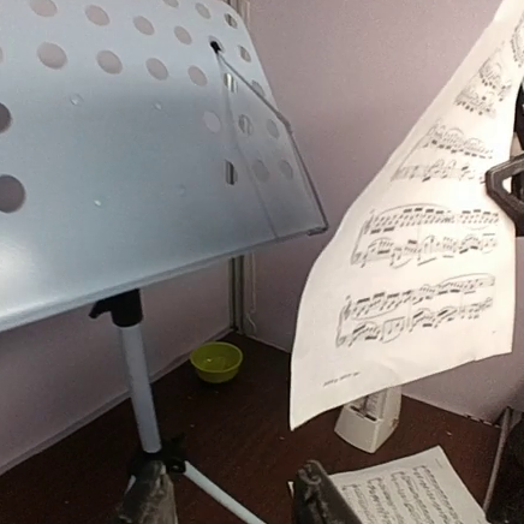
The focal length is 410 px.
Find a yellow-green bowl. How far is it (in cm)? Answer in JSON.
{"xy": [216, 361], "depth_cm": 90.5}
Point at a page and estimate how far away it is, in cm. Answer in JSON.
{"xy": [409, 293], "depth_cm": 21.9}
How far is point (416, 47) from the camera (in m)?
0.616
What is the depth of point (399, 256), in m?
0.213
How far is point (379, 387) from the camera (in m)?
0.219
